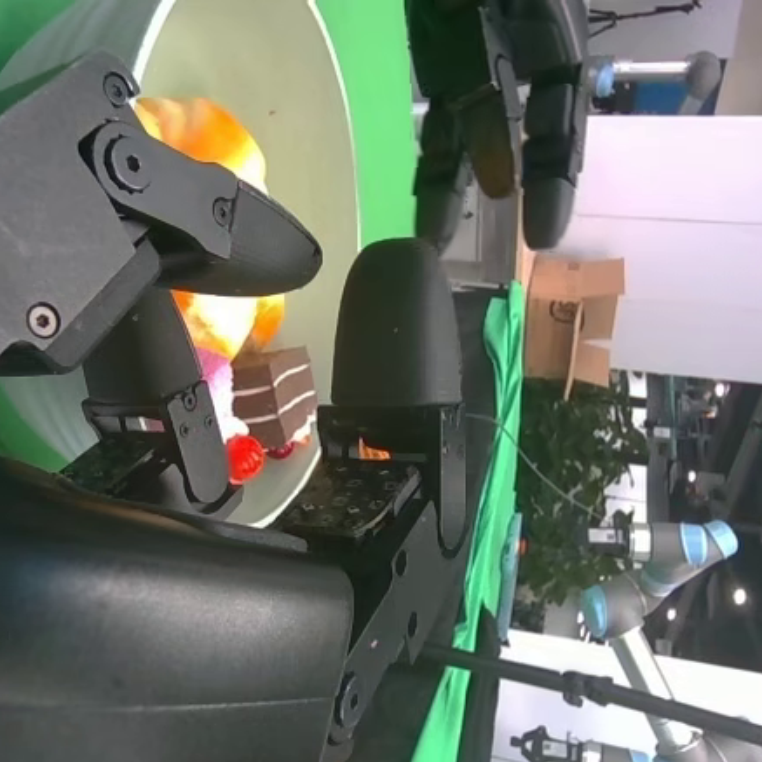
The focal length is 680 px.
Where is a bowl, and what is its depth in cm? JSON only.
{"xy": [255, 56], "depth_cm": 27.1}
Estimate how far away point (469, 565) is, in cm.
105.8
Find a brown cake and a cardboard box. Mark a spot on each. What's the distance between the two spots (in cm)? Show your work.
Brown cake: pixel (274, 384), depth ~ 28.7 cm
Cardboard box: pixel (572, 297), depth ~ 255.1 cm
Difference across the image ~ 93.8 cm
Depth difference = 255.1 - 28.7 = 226.4 cm
Straight-line distance = sqrt(difference across the image**2 + depth difference**2) = sqrt(93.8**2 + 226.4**2) = 245.1 cm
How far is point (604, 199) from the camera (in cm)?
256.9
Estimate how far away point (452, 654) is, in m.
0.90
